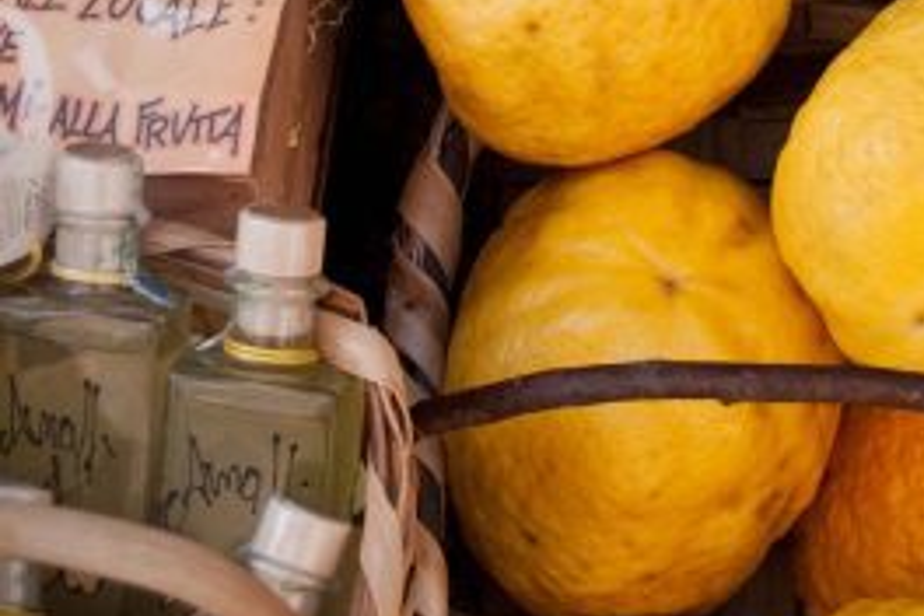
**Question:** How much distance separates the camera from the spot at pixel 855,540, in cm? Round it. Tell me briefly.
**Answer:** The depth of the spot at pixel 855,540 is 109 centimeters.

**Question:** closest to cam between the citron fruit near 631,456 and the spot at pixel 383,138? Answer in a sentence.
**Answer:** When the citron fruit near 631,456 and the spot at pixel 383,138 are compared by distance to the camera, the closer is the citron fruit near 631,456.

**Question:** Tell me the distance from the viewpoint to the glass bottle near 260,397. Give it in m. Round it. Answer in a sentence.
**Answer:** Along the camera's viewing axis, the glass bottle near 260,397 is 0.93 meters out.

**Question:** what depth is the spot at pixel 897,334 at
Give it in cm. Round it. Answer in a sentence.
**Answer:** The distance from the camera to the spot at pixel 897,334 is 103 centimeters.

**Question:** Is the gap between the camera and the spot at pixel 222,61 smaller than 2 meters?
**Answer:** Yes.

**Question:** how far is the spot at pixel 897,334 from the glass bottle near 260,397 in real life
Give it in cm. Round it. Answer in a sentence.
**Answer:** Taking depth into account, the glass bottle near 260,397 and the spot at pixel 897,334 are 22 centimeters apart.

